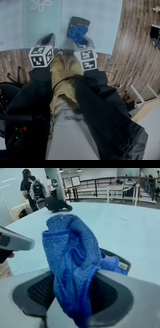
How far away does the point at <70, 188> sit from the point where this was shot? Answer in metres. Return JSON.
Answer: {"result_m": 2.819}
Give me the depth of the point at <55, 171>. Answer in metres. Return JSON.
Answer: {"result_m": 2.840}
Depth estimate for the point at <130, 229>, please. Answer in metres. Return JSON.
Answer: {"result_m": 0.327}
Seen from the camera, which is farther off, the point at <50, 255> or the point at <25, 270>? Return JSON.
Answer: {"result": "point at <25, 270>"}
